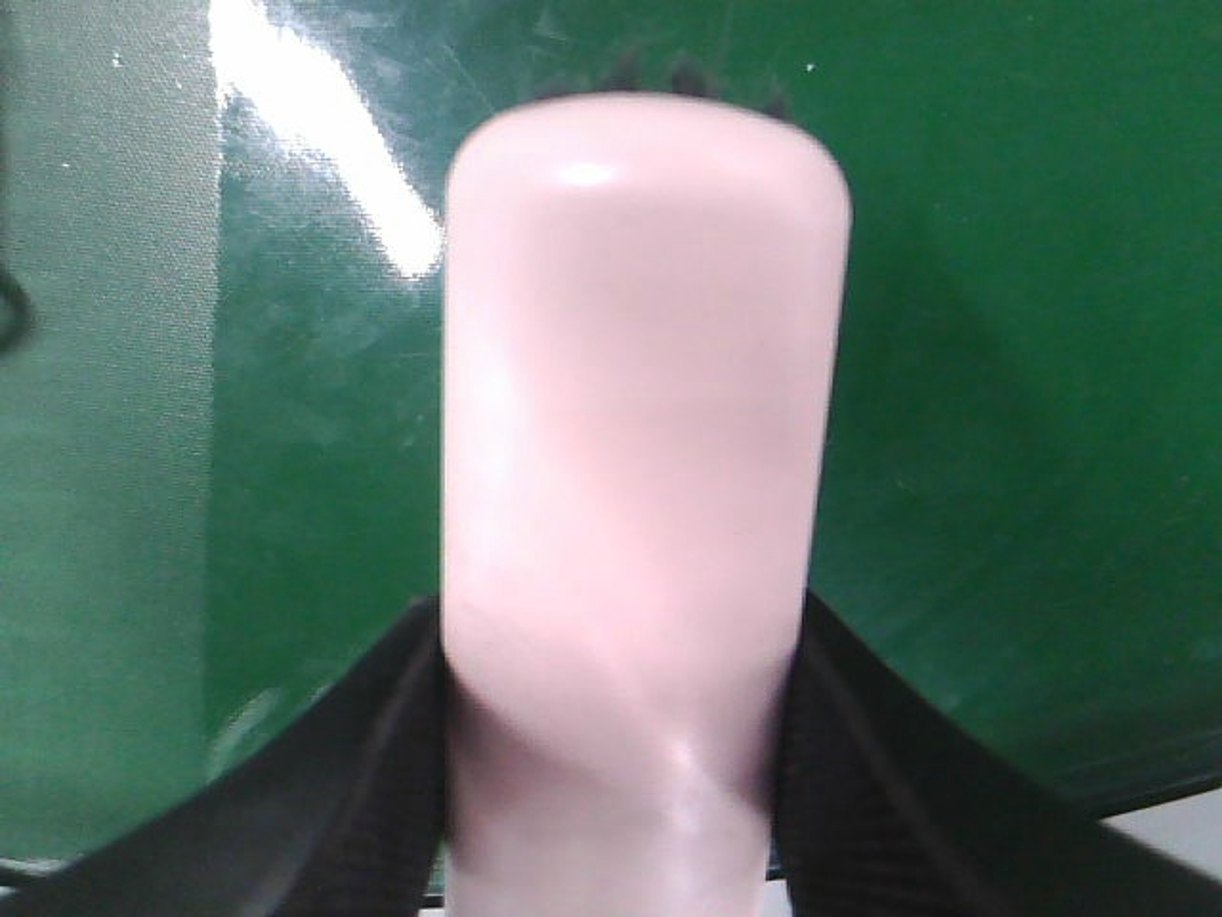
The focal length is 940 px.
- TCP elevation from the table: 13.2 cm
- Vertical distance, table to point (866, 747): 16.6 cm
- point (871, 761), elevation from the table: 16.8 cm
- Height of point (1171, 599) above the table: 0.0 cm
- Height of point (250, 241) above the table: 0.0 cm
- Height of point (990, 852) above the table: 17.7 cm
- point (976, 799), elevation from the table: 17.0 cm
